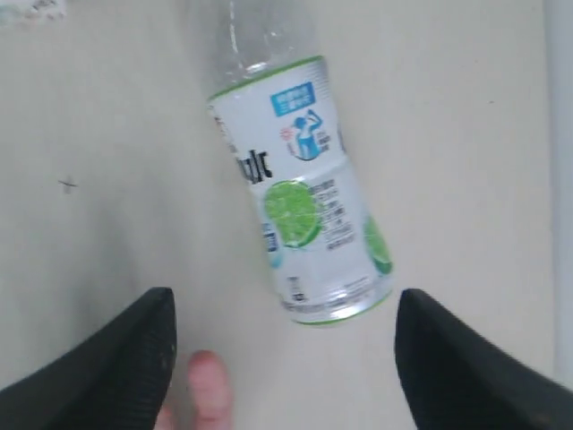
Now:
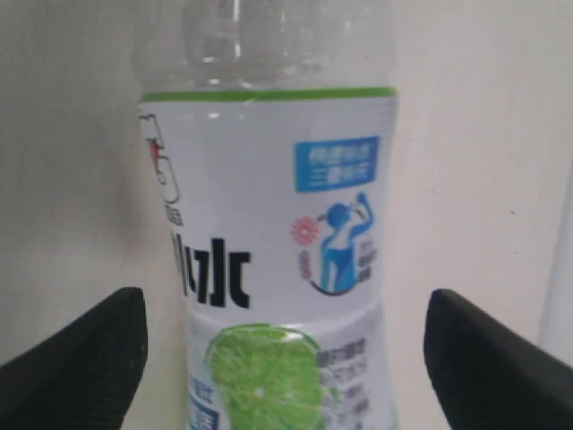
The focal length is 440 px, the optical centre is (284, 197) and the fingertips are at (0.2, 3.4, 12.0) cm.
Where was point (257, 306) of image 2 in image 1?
[275, 174]
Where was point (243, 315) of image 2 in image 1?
[271, 181]
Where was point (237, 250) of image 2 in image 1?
[260, 152]
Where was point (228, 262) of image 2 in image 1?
[258, 158]
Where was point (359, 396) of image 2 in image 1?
[336, 206]
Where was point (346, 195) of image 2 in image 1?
[301, 112]
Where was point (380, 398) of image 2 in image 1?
[353, 208]
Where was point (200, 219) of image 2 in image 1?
[242, 145]
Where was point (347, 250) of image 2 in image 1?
[310, 137]
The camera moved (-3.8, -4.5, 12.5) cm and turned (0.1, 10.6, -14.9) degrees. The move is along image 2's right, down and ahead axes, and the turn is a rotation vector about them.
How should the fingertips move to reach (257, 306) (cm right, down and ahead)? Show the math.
In image 1: (275, 174)
Lens distortion: small
With the camera's turn undone = (275, 174) rotated by (-0.1, -10.6, 14.9) degrees = (200, 162)
Disparity in y = 162 - 306 = -144 px
Pixels from centre = 162 - 197 = -35 px
Depth = (focal length * move down - pixels from centre * move ahead) / disparity = (440 * (-4.5) - (-35) * 12.5) / (-144) = (-1980 - (-437.5)) / (-144) = -1542.5 / (-144) = 10.7 cm
Right of the camera = (x - centre x) * depth / focal length = (257 - 284) * 10.7 / 440 = -0.7 cm
Down from the camera = (y - centre y) * depth / focal length = (306 - 197) * 10.7 / 440 = 2.7 cm
Offset = (right, down, depth) - fingertips = (-0.7, 2.7, 10.7) - (0.2, 3.4, 12.0) = (-0.9, -0.7, -1.3) cm
Between the fingers? maybe
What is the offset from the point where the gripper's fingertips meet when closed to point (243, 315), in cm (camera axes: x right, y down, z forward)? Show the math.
In image 1: (271, 181)
Lens distortion: small
With the camera's turn undone = (271, 181) rotated by (-0.1, -10.6, 14.9) degrees = (194, 168)
Disparity in y = 168 - 315 = -147 px
Pixels from centre = 168 - 197 = -29 px
Depth = (focal length * move down - pixels from centre * move ahead) / disparity = (440 * (-4.5) - (-29) * 12.5) / (-147) = (-1980 - (-362.5)) / (-147) = -1617.5 / (-147) = 11.0 cm
Right of the camera = (x - centre x) * depth / focal length = (243 - 284) * 11.0 / 440 = -1.0 cm
Down from the camera = (y - centre y) * depth / focal length = (315 - 197) * 11.0 / 440 = 3.0 cm
Offset = (right, down, depth) - fingertips = (-1.0, 3.0, 11.0) - (0.2, 3.4, 12.0) = (-1.2, -0.4, -1.0) cm
Between the fingers? yes
